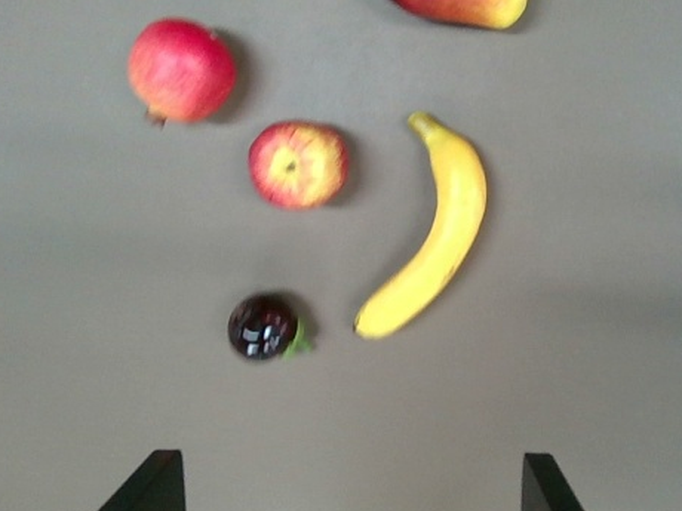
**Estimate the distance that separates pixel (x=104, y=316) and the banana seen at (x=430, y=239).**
approx. 0.346 metres

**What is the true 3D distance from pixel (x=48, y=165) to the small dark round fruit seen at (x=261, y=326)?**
approx. 0.270 metres

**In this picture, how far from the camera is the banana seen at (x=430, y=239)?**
approx. 0.449 metres

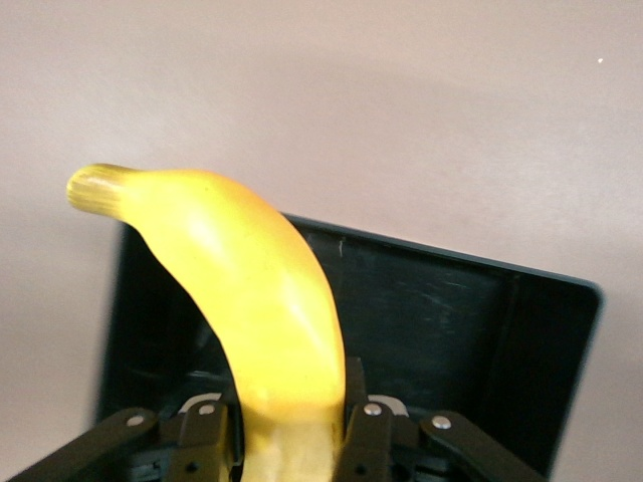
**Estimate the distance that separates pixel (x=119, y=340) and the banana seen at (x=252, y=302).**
approx. 0.213 metres

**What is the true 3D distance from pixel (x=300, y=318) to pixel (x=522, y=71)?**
approx. 0.323 metres

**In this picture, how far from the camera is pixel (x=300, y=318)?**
approx. 0.116 metres

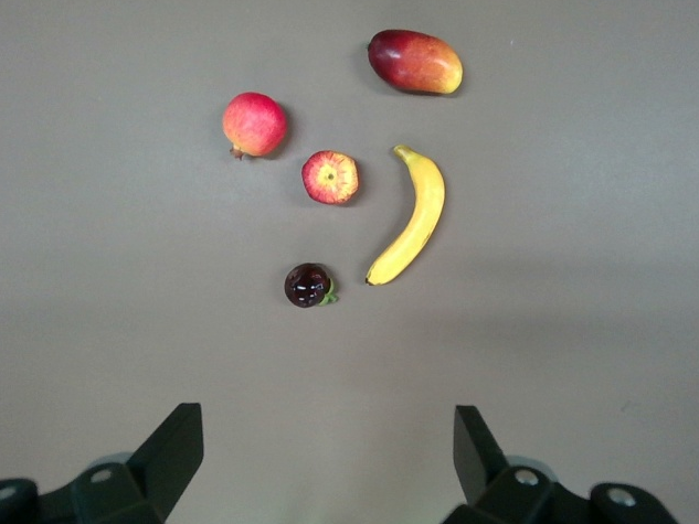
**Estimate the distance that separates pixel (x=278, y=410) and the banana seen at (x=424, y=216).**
approx. 0.363 metres

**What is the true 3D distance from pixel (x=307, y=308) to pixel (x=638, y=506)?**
approx. 0.546 metres

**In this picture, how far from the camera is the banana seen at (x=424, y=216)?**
approx. 0.552 metres

